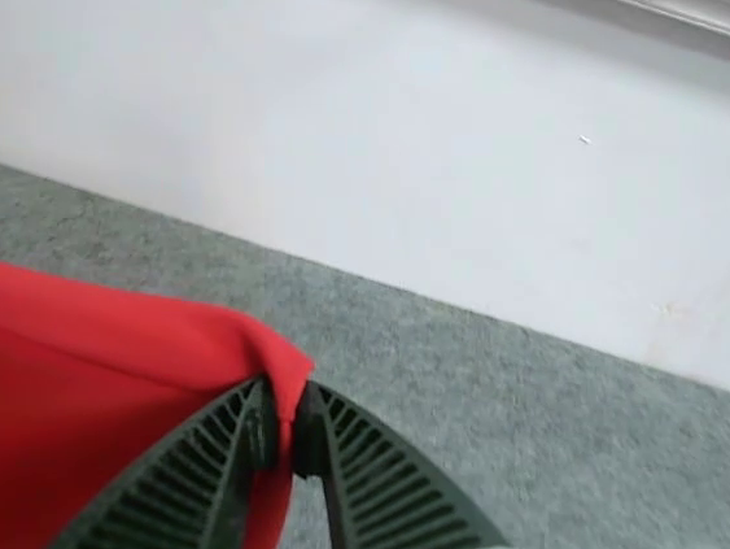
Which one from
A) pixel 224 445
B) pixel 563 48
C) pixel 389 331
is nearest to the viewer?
pixel 224 445

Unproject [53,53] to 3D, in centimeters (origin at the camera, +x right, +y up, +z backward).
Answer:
(-22.5, 16.0, -41.9)

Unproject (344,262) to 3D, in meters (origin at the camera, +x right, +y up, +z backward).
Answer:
(-0.017, 0.010, -0.483)

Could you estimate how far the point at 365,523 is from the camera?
0.09 meters

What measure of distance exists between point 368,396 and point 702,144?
0.27 meters

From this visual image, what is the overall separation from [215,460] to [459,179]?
0.35 metres

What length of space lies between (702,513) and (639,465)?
44 millimetres

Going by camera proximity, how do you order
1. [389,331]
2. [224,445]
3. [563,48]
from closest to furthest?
[224,445], [563,48], [389,331]

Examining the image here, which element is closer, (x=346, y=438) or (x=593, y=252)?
(x=346, y=438)

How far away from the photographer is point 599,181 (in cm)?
40.9

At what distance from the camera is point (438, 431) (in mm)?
380

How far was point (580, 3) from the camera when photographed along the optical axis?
34.9cm

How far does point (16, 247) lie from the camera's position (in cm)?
40.5

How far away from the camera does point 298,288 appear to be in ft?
1.47

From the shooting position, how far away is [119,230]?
0.45 meters

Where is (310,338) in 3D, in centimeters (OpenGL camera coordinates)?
(-3.8, -4.5, -41.0)

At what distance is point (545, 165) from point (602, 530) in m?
0.23

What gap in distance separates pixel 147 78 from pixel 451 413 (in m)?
0.32

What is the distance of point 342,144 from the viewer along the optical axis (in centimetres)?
42.5

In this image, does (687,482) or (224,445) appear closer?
(224,445)

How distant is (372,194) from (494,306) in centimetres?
13.8

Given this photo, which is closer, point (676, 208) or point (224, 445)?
point (224, 445)

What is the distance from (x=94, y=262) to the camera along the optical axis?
1.350ft
